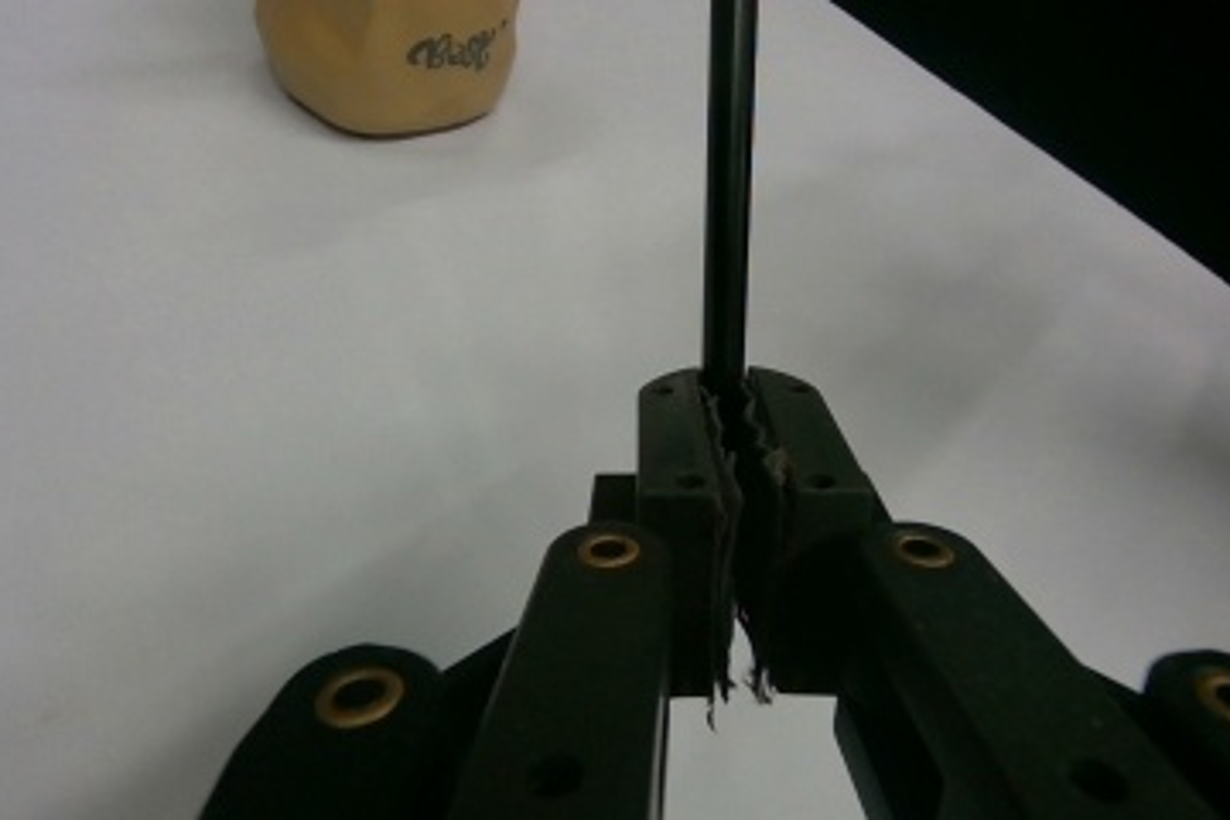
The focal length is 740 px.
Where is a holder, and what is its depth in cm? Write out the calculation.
Location: (384, 59)
Opposite edges: (271, 68), (510, 68)
Span in pixels = 510 - 271 = 239 px
Real span ≈ 7.8 cm
Depth = focal length × real span / span in pixels = 740 × 7.8 / 239 = 24.2 cm
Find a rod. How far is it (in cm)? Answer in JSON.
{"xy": [729, 189], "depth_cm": 10.0}
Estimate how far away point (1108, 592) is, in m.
0.236
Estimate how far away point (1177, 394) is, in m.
0.334
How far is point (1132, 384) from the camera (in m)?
0.326
